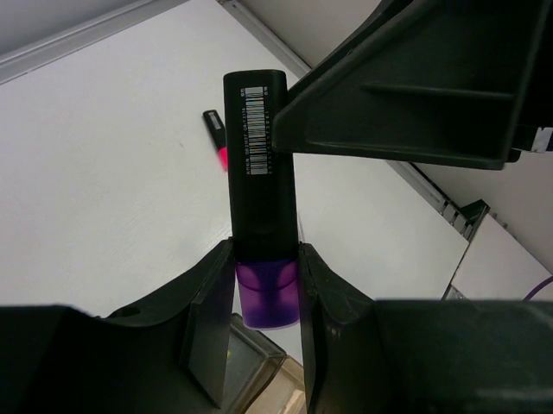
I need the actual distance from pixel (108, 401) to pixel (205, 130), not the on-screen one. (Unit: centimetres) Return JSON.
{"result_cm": 52.2}

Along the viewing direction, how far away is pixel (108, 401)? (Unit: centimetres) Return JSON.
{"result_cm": 4.6}

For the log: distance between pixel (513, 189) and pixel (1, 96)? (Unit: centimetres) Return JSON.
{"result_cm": 84.6}

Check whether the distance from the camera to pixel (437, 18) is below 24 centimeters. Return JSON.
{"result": true}

